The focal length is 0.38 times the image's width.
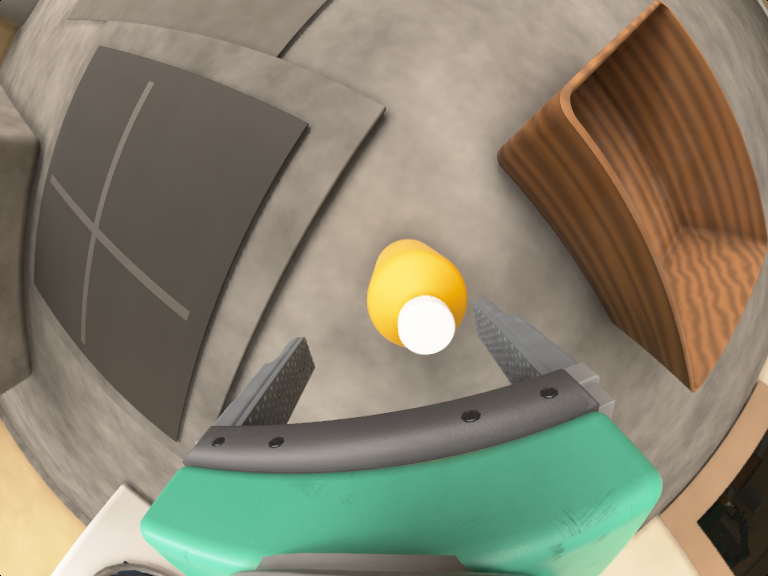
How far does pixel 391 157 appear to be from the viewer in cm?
36.5

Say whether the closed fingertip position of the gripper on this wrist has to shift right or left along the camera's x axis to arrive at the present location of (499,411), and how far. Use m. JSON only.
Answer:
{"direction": "right", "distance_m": 0.023}

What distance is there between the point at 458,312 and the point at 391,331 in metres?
0.058

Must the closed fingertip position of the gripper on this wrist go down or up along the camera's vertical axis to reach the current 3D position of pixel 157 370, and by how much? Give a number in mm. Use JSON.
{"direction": "down", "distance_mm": 130}

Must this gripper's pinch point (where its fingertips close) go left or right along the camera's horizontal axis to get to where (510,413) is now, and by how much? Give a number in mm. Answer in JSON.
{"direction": "right", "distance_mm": 25}

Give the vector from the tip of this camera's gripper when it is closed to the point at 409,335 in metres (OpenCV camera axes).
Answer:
(0.012, 0.000, 0.005)

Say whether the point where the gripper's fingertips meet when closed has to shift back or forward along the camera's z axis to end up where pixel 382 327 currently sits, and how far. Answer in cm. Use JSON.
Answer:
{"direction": "forward", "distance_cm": 6.1}

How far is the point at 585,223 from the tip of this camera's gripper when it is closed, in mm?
253

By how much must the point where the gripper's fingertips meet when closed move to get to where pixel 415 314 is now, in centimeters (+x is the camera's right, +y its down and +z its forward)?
(1.6, -1.4, 0.2)

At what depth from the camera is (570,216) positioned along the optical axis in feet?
0.930

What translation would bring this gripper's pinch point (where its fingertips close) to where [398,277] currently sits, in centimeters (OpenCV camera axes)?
(0.7, -4.0, 4.5)

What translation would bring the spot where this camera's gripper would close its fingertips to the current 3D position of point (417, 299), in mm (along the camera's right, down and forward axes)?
(18, -24, 11)

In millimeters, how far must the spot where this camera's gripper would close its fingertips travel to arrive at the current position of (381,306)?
54

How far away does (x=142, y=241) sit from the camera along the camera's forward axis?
0.370 meters

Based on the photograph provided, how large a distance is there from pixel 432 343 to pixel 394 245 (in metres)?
0.174

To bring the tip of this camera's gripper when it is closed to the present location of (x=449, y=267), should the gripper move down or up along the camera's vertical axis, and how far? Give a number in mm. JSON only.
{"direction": "up", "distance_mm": 48}

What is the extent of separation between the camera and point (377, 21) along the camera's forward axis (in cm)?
31.1

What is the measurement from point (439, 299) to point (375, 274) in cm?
7.0

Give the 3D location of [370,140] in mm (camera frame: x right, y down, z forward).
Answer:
(-18, -202, 360)

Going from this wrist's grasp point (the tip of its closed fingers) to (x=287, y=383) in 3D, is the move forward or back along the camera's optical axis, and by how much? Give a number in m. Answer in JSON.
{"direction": "back", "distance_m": 0.040}
